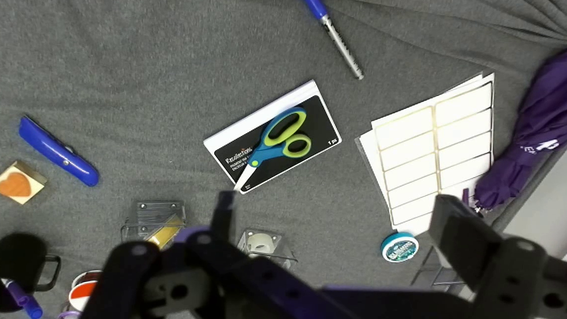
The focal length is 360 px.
How far is the book @ <246, 141> from where the picture was taken?
A. 107.0 centimeters
B. 58.0 centimeters
B
Give me the range from the camera to point <446, 33>.
A. 29.7 centimeters
B. 55.9 centimeters
C. 8.4 centimeters
D. 15.8 centimeters
B
what depth is the pen @ <334, 33> at
A. 51.6 centimeters
B. 94.3 centimeters
C. 315.0 centimeters
D. 172.4 centimeters
A
Which is nearest the camera out of point <265, 309> and point <26, 176>?
A. point <265, 309>
B. point <26, 176>
A
Determine the distance from point <276, 128> to the pen @ <334, 33>.
A. 4.4 centimeters
B. 16.3 centimeters
C. 8.4 centimeters
D. 31.4 centimeters
B
distance point <446, 33> and the book @ <246, 141>
A. 34.3 centimeters
B. 20.7 centimeters
A
how far apart point <265, 309> and point <118, 117>
A. 53.0 centimeters
B. 174.0 centimeters
C. 315.1 centimeters
D. 96.0 centimeters
A
